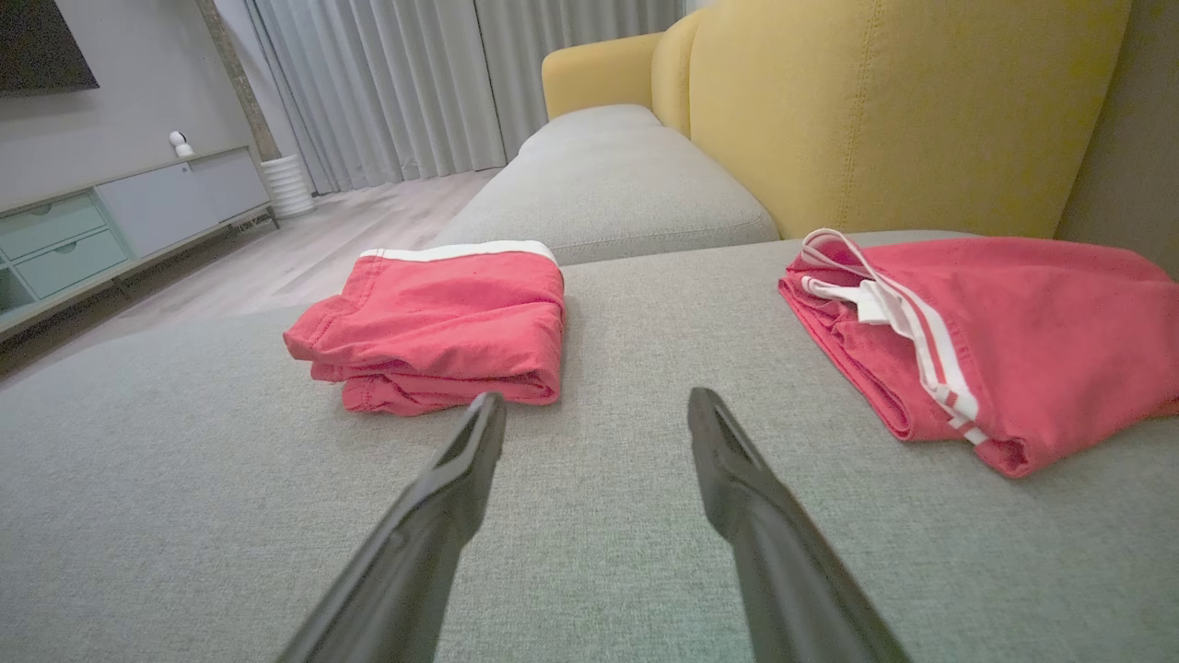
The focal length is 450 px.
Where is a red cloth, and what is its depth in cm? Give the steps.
Position in the image: (439, 328)
Edge pixels: (285, 340), (563, 321)
Size in the image = √((563 - 285)² + (340 - 321)²) = 279 px
Actual size ≈ 15.1 cm
Depth = focal length · actual size / size in the image = 450 · 15.1 / 279 = 24.4 cm
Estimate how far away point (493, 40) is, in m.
3.205
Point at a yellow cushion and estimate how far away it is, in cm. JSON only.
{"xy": [673, 52], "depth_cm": 159.8}
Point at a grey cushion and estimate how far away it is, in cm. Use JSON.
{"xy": [612, 191], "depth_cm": 74.5}
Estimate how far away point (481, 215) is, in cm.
76.9
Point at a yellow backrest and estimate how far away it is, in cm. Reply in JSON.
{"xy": [894, 113], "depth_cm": 49.0}
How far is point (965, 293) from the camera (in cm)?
24.1
